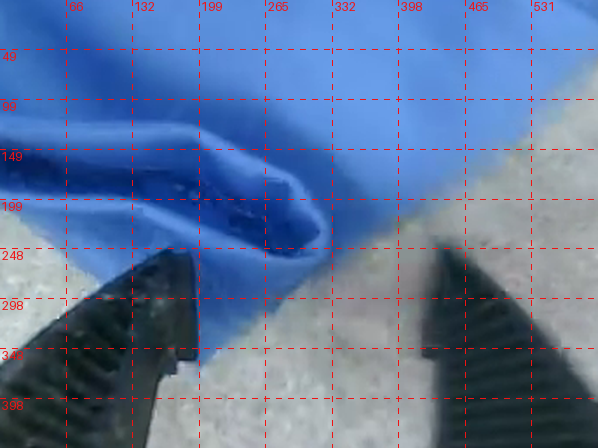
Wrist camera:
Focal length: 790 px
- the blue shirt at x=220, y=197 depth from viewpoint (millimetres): 130
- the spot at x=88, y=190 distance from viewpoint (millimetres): 127
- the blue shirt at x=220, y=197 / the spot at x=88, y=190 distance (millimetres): 22
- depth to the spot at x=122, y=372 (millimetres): 103
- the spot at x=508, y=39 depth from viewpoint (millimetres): 123
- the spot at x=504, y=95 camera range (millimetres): 128
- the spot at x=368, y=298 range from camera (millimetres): 145
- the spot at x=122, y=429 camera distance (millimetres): 99
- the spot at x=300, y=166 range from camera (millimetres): 128
